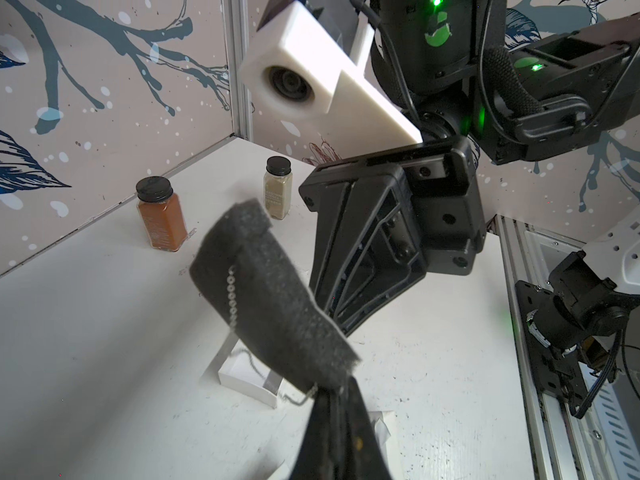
Q: Guess how far pixel (339, 398) is from the lens. [millimeters] Just the number.
A: 81
Q: How far into the scene is pixel (491, 25), counting from the camera (millimeters)? Just the number.
A: 155
Q: What's the camera-distance offset of pixel (61, 301) beyond pixel (199, 396) (millimeters)? Just the number.
A: 57
Q: How far off is pixel (299, 71) from whoever took this picture (millimeters)? Just the number.
A: 96
Q: Length of the straight line joining pixel (297, 399) and pixel (339, 398) (millimeters)? Just the number.
A: 280
Q: Guess how far pixel (297, 399) is from the lens. [millimeters] Just the number.
A: 325
Q: Range to pixel (319, 181) (millimeters)? Just the number.
A: 163
